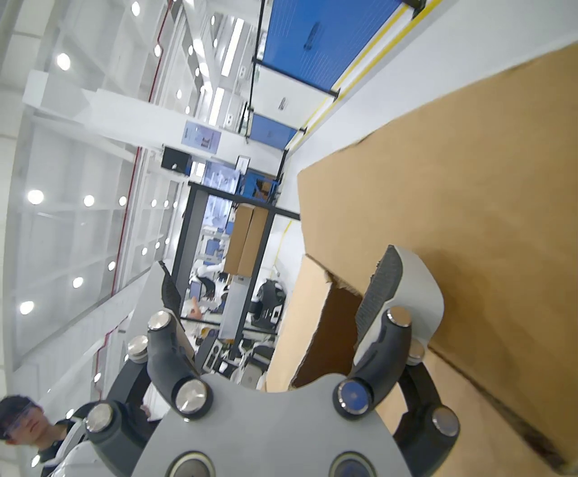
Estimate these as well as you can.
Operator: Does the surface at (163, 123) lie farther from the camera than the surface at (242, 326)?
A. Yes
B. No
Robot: A
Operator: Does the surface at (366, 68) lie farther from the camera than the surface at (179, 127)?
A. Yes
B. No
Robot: B
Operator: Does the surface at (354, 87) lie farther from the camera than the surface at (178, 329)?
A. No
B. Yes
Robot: B
